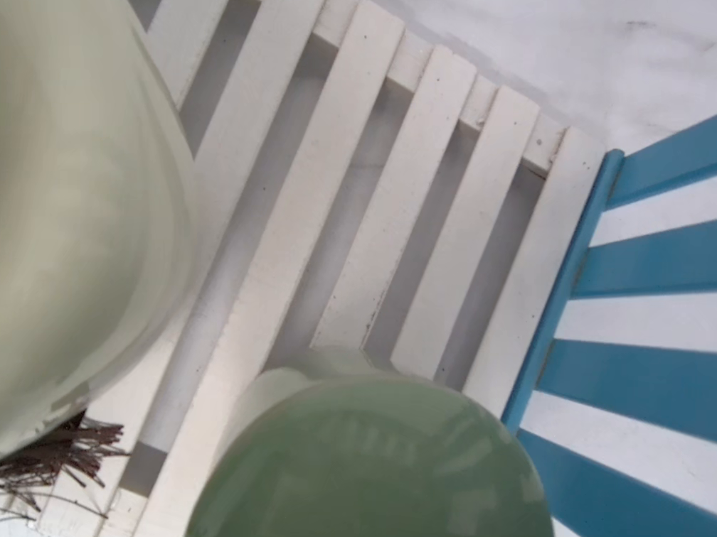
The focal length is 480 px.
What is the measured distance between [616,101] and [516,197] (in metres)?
0.071

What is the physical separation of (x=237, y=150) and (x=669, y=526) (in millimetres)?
169

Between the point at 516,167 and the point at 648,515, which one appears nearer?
the point at 648,515

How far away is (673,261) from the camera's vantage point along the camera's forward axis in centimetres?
14.5

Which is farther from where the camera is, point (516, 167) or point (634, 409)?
point (516, 167)

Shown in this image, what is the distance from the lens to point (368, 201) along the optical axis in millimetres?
196

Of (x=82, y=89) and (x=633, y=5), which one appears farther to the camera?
(x=633, y=5)

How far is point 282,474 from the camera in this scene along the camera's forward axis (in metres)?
0.082

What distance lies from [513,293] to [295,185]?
0.095 m

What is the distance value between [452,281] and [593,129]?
0.101 meters

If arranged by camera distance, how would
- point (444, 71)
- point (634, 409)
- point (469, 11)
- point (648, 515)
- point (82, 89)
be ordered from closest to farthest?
point (82, 89) < point (648, 515) < point (634, 409) < point (444, 71) < point (469, 11)

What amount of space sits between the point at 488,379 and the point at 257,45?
0.484ft

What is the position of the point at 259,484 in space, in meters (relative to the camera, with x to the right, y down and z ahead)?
(-0.018, 0.036, 0.082)

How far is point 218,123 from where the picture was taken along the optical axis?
18.0 centimetres

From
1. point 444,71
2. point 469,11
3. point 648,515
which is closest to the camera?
point 648,515

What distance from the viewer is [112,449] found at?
16.4 cm

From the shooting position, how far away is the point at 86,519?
16.3 centimetres

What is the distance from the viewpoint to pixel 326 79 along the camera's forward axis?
0.188 meters

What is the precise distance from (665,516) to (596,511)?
24 millimetres

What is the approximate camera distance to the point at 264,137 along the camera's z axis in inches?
7.13

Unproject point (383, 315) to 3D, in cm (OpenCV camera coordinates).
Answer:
(1.0, 1.9, 19.3)

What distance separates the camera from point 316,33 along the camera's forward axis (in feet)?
0.626

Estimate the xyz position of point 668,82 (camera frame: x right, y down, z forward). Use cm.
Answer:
(14.7, -8.1, 23.7)
